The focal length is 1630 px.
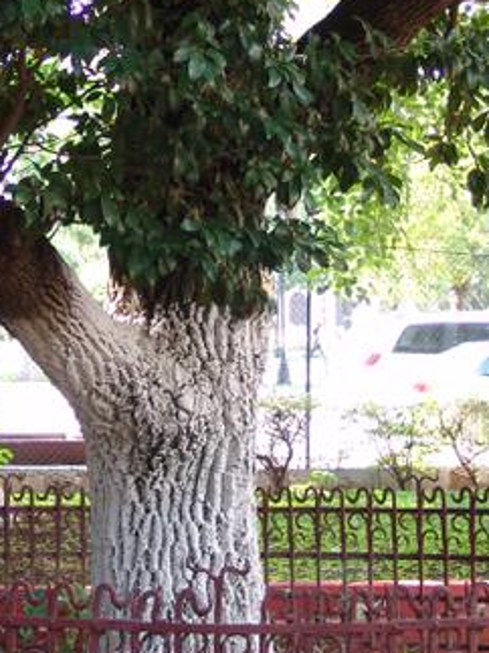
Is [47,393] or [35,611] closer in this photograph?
[35,611]

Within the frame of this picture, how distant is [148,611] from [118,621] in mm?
1144

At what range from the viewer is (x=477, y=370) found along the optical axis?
22.5m

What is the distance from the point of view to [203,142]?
5.62m

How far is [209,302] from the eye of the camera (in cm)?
608

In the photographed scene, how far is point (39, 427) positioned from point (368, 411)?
9.94 meters

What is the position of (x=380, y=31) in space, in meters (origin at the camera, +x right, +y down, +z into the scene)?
(0.53, -1.14, 6.23)

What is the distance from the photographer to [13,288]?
20.4 ft

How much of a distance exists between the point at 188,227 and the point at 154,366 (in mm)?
878

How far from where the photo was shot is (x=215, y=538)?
21.2ft

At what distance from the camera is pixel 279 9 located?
17.9 ft

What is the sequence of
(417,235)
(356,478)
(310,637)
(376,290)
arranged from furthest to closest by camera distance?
(376,290) → (417,235) → (356,478) → (310,637)

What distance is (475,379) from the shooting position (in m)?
22.1

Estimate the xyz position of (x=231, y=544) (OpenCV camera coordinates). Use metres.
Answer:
(-0.05, 0.85, 6.49)

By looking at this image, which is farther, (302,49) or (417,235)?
(417,235)

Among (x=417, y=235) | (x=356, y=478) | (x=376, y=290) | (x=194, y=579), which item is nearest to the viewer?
(x=194, y=579)

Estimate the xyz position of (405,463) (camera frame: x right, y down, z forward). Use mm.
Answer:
(1422, 1207, 14667)

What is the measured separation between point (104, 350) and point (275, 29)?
4.92ft

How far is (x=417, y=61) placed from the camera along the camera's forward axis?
6.55m

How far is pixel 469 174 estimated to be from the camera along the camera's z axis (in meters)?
7.53

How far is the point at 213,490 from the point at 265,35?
194 centimetres

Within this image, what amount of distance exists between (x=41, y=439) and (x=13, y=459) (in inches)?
44.8

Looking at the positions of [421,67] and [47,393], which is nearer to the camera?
[421,67]
